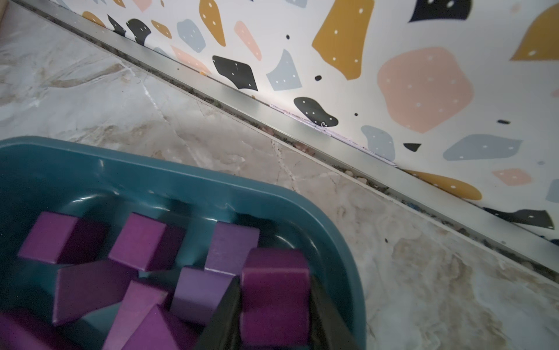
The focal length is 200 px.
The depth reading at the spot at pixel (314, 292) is 80 mm.
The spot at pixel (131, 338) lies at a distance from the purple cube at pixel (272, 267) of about 99 mm.
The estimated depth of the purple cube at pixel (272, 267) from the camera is 85 mm.
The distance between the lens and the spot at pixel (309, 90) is 184 mm.
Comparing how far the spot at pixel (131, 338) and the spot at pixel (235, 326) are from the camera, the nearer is the spot at pixel (235, 326).
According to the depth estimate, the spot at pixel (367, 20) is 119 mm from the camera.
